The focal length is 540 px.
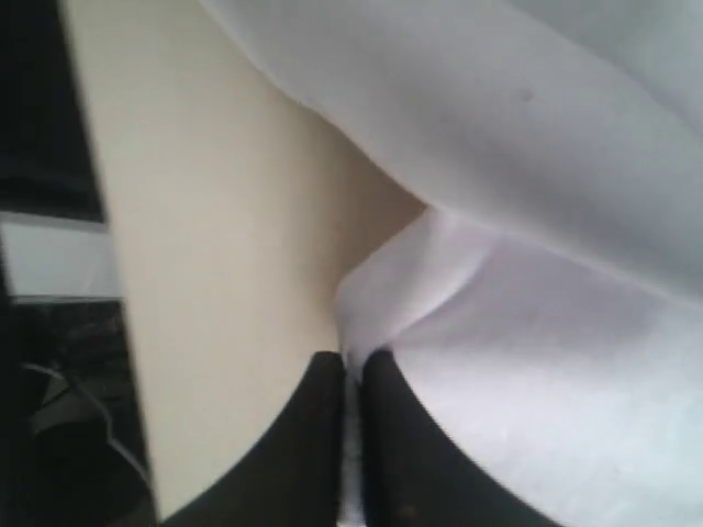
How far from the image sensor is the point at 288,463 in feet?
0.24

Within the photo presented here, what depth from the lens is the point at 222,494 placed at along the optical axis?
0.07 metres

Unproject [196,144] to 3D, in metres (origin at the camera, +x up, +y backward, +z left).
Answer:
(0.030, -0.167, 0.047)

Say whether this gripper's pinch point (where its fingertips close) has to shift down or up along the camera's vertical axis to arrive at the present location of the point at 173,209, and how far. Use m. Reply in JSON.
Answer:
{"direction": "up", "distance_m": 0.044}

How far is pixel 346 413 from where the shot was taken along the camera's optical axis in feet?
0.34

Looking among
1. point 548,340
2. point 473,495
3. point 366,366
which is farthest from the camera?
point 548,340

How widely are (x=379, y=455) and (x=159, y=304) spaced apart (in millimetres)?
112

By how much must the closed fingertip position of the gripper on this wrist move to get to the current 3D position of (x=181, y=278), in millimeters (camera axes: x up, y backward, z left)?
(22, -49, 54)

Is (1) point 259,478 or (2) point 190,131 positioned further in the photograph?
(2) point 190,131

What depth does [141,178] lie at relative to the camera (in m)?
0.17

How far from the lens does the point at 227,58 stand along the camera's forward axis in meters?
0.16

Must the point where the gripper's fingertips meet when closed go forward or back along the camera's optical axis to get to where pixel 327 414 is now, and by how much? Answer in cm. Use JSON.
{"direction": "back", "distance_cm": 3.1}

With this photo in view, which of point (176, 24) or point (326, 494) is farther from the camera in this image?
point (176, 24)

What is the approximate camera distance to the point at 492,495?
6.7cm

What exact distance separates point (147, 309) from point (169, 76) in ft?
0.24

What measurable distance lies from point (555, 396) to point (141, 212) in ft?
0.44

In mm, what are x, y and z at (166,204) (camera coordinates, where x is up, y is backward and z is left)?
(11, -168, 57)

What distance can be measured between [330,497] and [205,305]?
0.371 feet

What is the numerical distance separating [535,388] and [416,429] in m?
0.08

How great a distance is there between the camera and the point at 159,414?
172 millimetres

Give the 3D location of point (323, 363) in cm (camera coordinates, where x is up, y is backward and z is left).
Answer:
(-2.4, -10.8, 0.5)

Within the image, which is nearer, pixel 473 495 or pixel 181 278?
pixel 473 495

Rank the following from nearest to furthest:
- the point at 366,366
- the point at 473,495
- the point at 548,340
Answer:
the point at 473,495 < the point at 366,366 < the point at 548,340

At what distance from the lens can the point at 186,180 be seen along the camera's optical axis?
0.17 meters

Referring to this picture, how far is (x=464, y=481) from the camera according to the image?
0.07m

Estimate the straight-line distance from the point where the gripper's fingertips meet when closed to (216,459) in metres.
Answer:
0.08
